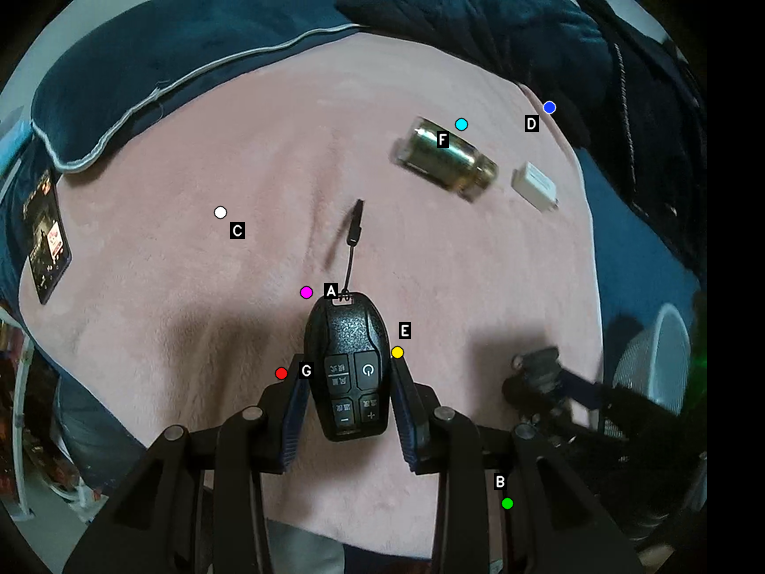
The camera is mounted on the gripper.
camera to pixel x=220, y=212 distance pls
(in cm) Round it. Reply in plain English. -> Roughly 17 cm.
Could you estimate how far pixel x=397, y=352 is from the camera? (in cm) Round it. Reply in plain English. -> Around 16 cm.
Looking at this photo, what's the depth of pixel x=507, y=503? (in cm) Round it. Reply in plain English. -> 5 cm, roughly.
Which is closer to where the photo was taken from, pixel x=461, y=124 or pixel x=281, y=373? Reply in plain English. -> pixel x=281, y=373
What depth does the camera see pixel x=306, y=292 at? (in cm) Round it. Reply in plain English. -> The camera is 16 cm from pixel x=306, y=292.
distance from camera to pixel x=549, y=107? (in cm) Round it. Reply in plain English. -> Its depth is about 34 cm.
